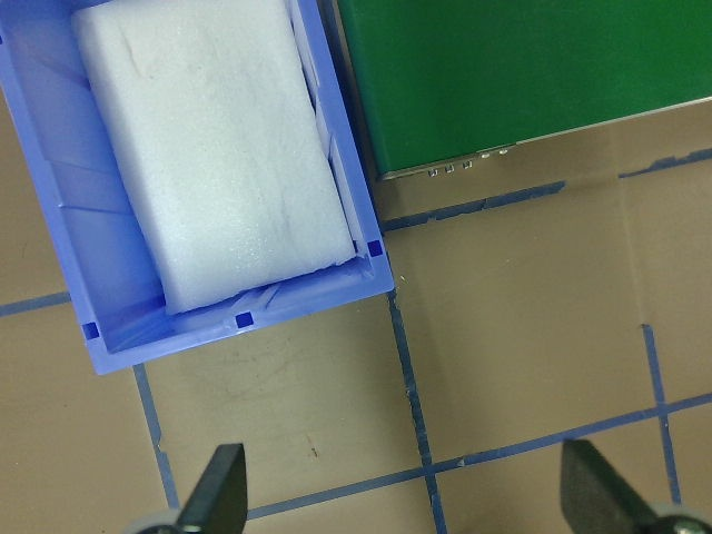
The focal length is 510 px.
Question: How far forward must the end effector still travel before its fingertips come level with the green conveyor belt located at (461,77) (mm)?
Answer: 256 mm

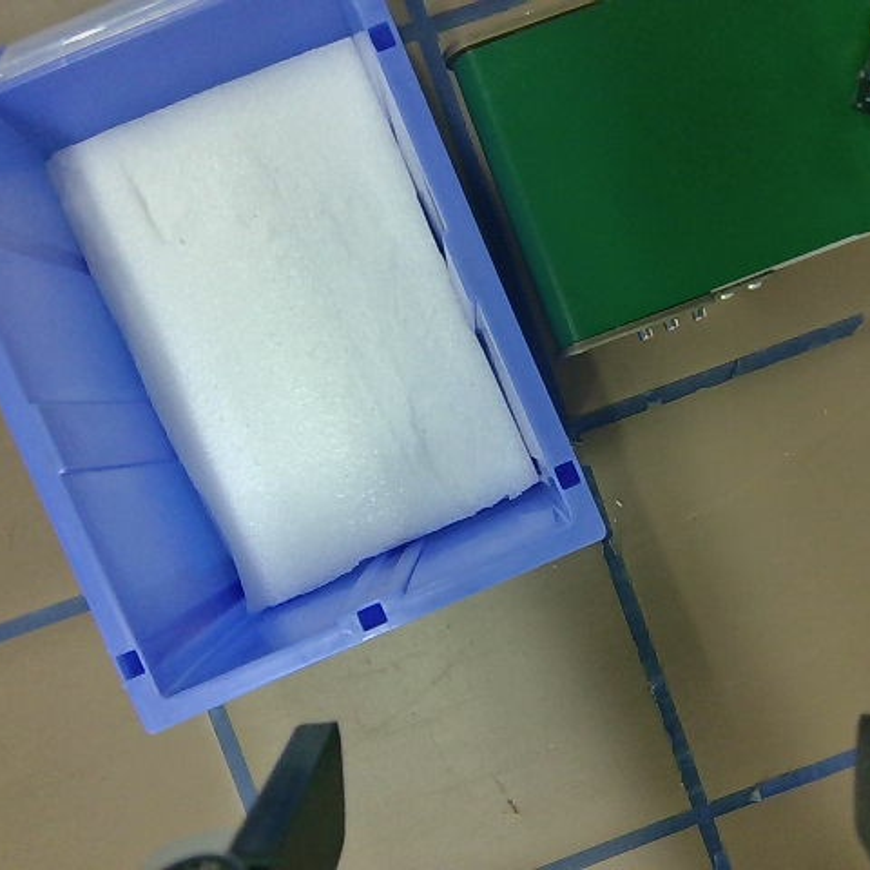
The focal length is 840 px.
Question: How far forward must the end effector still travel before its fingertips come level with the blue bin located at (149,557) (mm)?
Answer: 208 mm

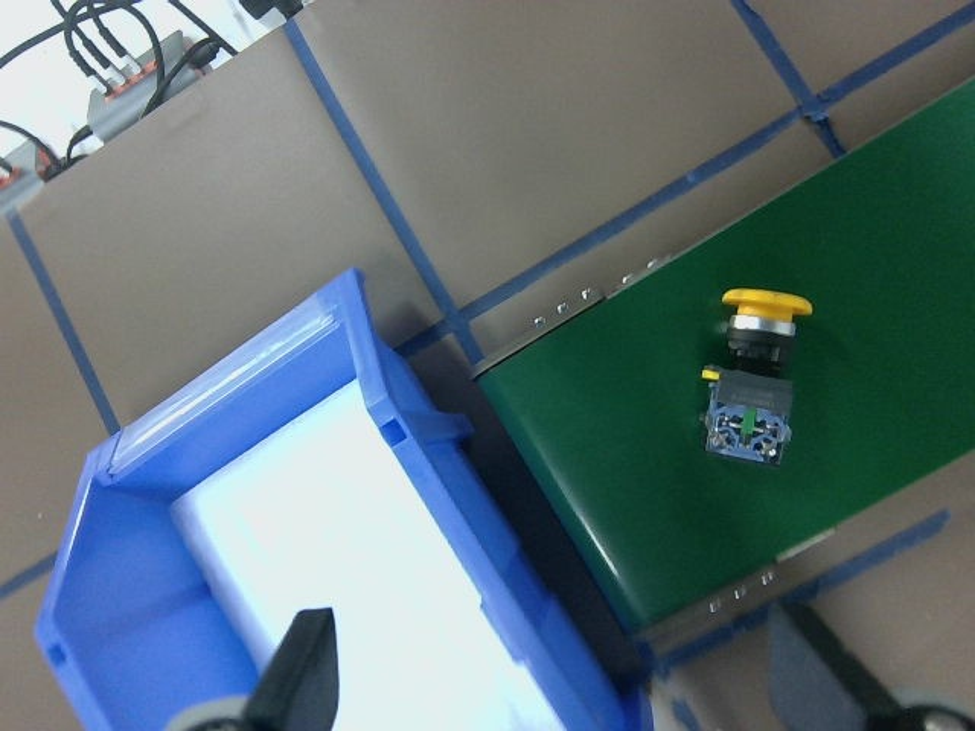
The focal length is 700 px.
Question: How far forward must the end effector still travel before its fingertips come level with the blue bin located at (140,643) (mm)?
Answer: 186 mm

